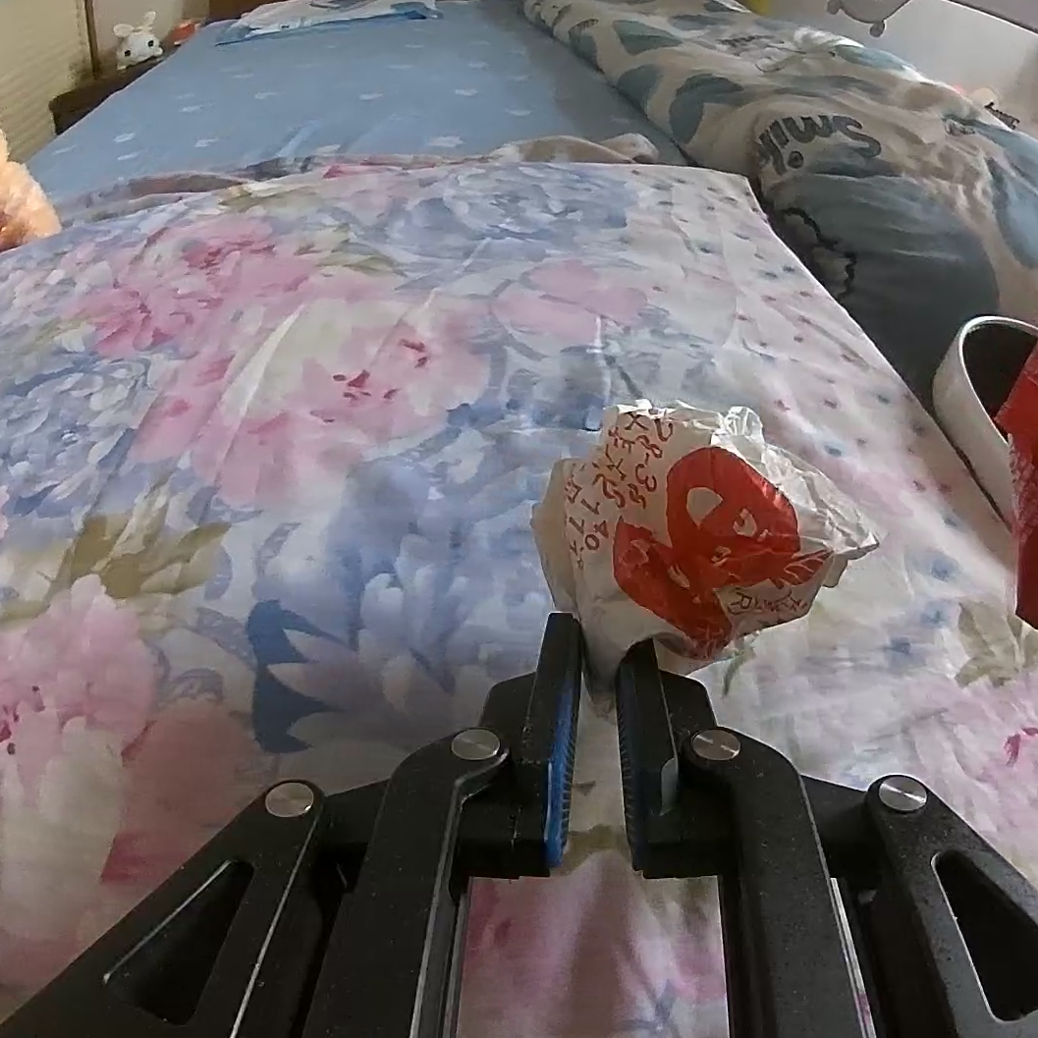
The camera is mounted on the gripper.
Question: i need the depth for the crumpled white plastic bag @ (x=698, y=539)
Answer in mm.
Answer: 105 mm

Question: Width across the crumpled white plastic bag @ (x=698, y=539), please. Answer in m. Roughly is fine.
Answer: 0.06 m

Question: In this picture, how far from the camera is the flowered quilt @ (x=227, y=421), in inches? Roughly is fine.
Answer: 8 in

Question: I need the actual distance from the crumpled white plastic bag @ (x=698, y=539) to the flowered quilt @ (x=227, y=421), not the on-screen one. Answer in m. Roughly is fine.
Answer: 0.20 m

